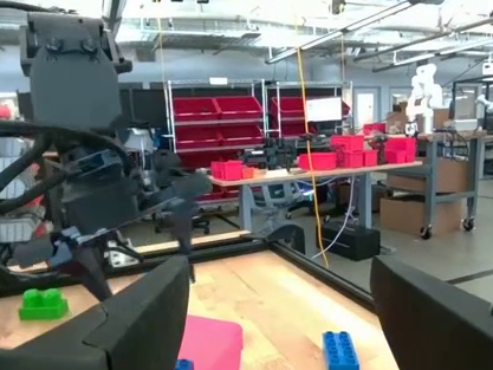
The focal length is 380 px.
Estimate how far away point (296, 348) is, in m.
0.461
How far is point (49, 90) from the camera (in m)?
0.259
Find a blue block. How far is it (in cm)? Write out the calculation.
Pixel: (342, 362)
Opposite edges: (325, 359), (355, 354)
Size in pixels = sqrt((355 - 325)^2 + (359 - 354)^2) = 30 px
True size ≈ 3.2 cm
Distance = focal length * true size / size in pixels = 380 * 3.2 / 30 = 40.5 cm
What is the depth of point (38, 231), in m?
2.750
